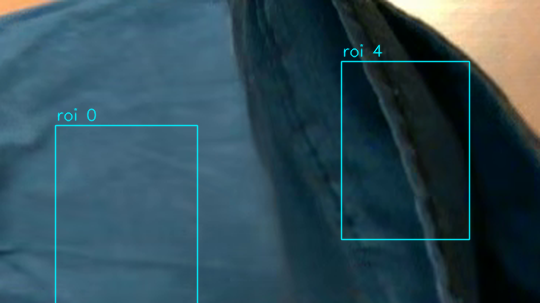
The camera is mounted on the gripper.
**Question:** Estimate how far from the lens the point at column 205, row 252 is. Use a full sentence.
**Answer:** The point at column 205, row 252 sits 322 millimeters from the camera.

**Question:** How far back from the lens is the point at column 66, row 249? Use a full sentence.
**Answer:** The picture puts the point at column 66, row 249 at a depth of 348 millimeters.

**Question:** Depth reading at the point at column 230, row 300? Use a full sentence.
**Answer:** The camera sees the point at column 230, row 300 at a depth of 317 millimeters.

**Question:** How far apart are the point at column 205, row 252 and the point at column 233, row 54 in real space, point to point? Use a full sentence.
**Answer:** The distance of the point at column 205, row 252 from the point at column 233, row 54 is about 134 millimeters.

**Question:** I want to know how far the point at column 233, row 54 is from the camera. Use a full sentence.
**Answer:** Measured from the camera, the point at column 233, row 54 is 319 millimeters away.

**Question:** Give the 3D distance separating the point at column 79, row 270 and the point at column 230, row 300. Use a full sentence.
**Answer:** The distance from the point at column 79, row 270 to the point at column 230, row 300 is 114 millimeters.

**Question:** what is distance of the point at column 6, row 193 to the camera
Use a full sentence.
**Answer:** From the viewpoint of this photo, the point at column 6, row 193 is 359 millimeters away.

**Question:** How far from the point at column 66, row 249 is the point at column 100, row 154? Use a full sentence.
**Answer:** The distance separating the point at column 100, row 154 and the point at column 66, row 249 is roughly 73 millimeters.

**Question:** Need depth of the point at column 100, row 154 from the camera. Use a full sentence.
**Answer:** Relative to the camera, the point at column 100, row 154 sits at a depth of 341 millimeters.

